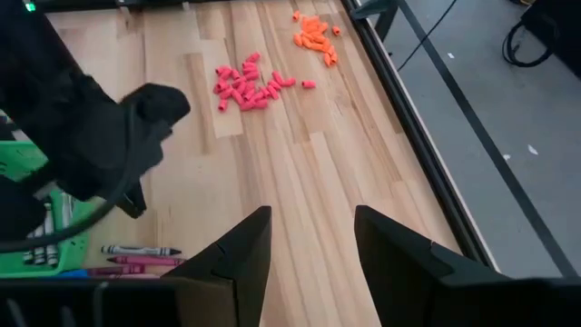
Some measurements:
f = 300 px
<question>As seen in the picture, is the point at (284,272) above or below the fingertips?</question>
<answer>below</answer>
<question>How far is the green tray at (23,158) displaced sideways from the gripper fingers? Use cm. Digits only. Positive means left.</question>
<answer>+33.4</answer>
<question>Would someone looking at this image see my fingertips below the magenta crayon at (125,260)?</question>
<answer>no</answer>
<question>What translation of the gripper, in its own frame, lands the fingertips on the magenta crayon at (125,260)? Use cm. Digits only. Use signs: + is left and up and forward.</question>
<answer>[+20.1, -16.9, +18.6]</answer>
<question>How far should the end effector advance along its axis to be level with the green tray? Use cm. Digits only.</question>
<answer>23.9</answer>
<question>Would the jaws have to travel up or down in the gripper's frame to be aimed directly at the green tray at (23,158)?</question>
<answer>down</answer>
